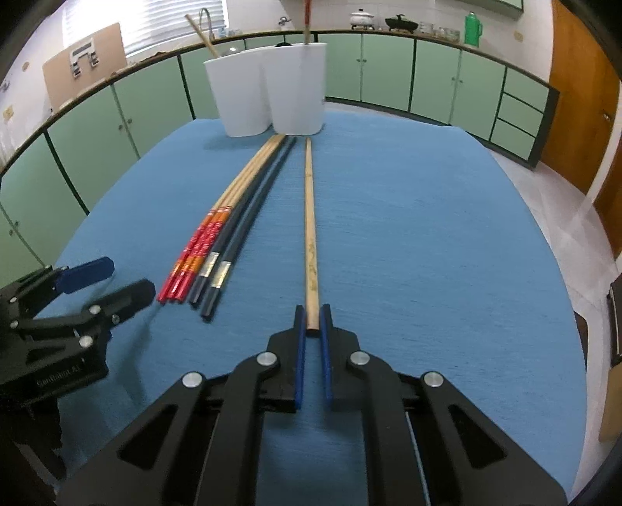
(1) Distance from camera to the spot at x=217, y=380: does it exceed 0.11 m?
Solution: no
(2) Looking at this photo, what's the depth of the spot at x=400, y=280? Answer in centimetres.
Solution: 14.2 cm
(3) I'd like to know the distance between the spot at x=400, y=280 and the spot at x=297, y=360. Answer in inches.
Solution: 3.6 in
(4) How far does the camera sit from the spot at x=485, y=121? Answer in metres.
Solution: 1.243 m
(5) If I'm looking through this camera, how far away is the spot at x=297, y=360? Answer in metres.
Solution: 0.079 m
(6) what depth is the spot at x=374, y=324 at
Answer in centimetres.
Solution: 12.5 cm
